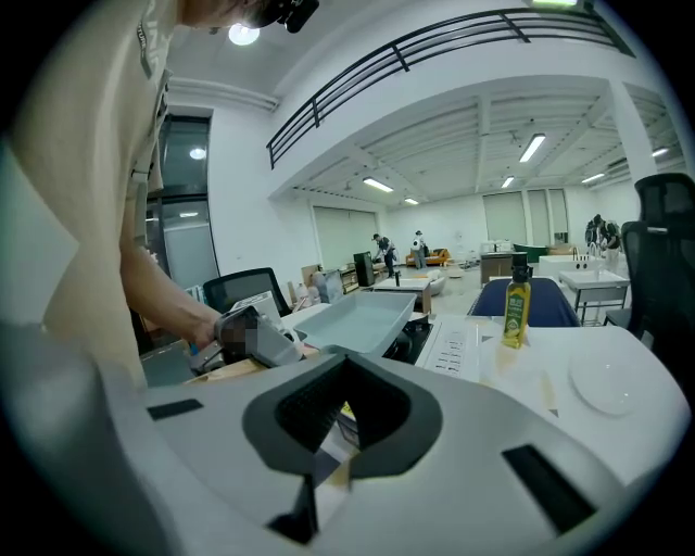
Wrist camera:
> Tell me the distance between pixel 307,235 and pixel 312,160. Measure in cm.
201.9cm
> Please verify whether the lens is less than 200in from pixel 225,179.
yes
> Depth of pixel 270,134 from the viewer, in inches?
120.2in
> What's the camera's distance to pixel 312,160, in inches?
86.4in
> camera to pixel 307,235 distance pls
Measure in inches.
157.7in
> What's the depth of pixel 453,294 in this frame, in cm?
305.9cm
